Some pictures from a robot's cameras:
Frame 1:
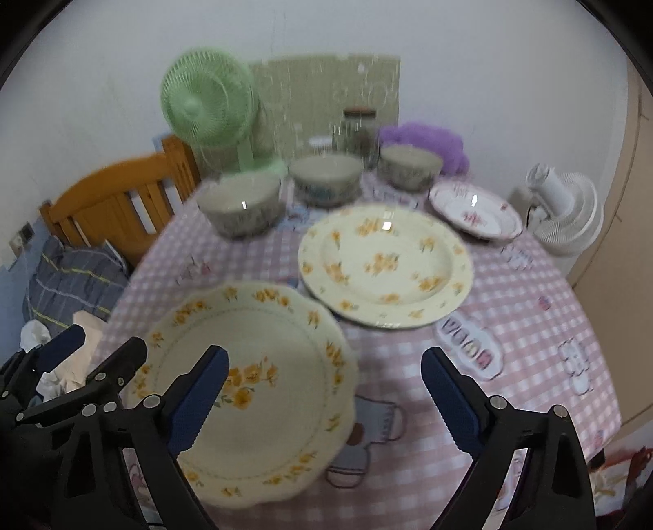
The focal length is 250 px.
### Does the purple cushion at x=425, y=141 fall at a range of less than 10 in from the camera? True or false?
false

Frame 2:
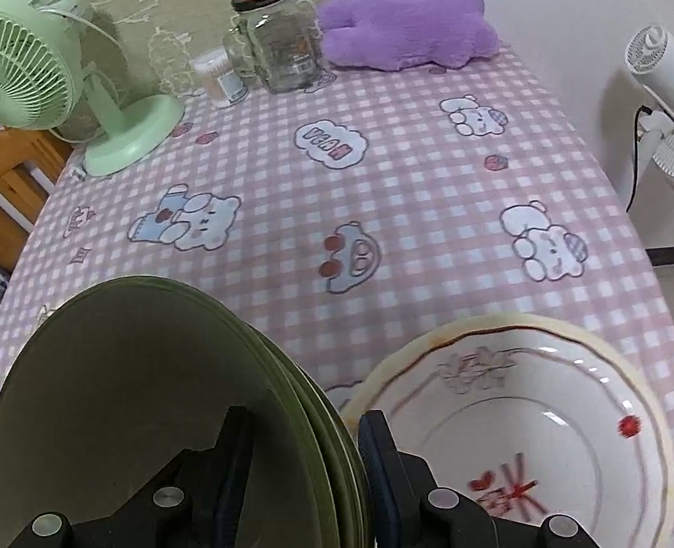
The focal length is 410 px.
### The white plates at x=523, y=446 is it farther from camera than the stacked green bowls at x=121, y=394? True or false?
true

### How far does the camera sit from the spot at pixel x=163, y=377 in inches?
roughly 5 in

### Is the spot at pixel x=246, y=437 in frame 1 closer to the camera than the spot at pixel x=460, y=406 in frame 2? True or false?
true

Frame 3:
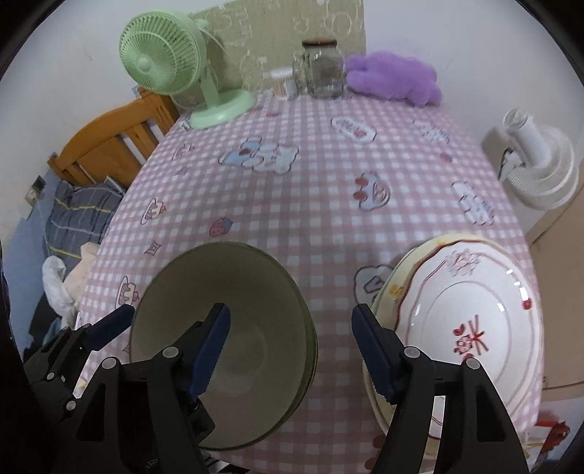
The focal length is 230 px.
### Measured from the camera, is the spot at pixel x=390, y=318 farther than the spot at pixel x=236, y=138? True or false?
false

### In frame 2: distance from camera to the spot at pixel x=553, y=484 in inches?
roughly 7 in

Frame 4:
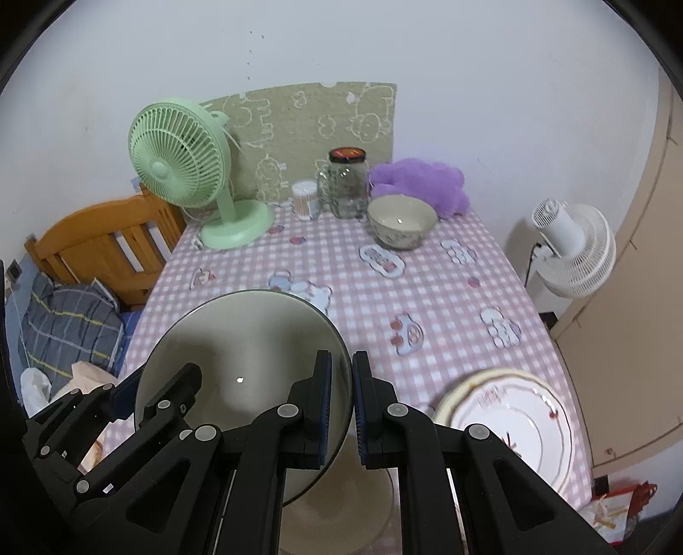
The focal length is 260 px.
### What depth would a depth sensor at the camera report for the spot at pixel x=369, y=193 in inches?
roughly 21 in

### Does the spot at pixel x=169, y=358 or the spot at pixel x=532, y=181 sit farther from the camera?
the spot at pixel x=532, y=181

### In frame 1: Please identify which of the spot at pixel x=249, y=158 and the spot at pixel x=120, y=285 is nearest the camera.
the spot at pixel x=249, y=158

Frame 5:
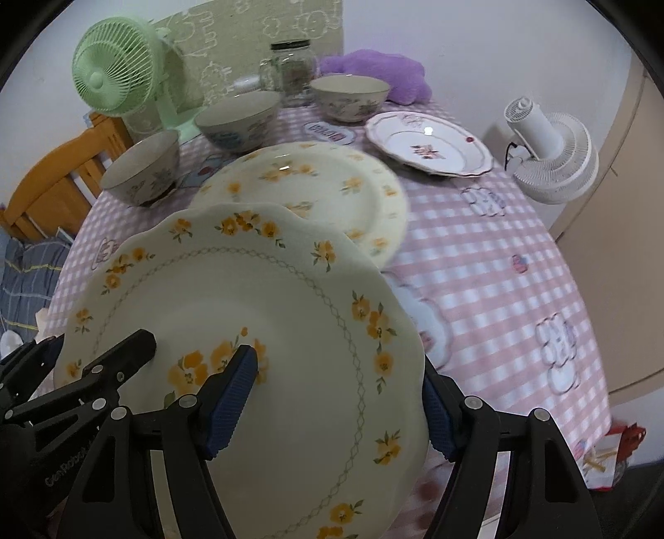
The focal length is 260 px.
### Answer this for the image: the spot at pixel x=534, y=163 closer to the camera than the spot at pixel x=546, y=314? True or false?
false

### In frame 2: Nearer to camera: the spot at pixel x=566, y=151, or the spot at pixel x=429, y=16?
the spot at pixel x=566, y=151

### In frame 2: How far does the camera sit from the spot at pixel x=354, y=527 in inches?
roughly 3 in

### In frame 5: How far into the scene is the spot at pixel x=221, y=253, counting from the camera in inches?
roughly 6 in

